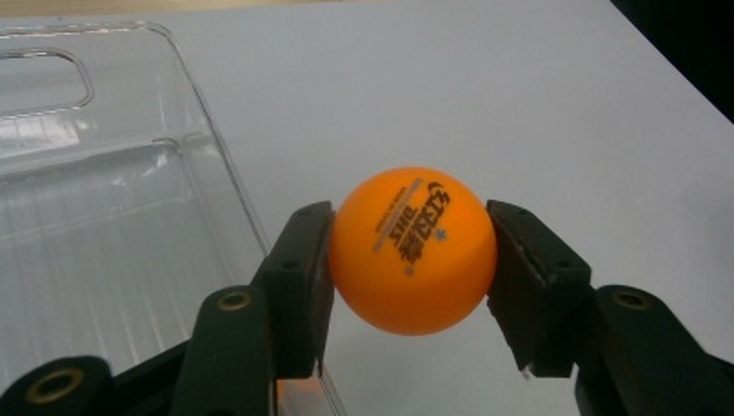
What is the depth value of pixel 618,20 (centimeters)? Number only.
49.5
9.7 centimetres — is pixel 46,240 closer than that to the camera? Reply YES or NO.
NO
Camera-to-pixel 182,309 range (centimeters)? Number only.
18.8
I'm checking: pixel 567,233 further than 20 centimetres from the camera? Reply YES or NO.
YES
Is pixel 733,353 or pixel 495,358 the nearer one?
pixel 495,358
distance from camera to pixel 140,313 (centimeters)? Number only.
18.2
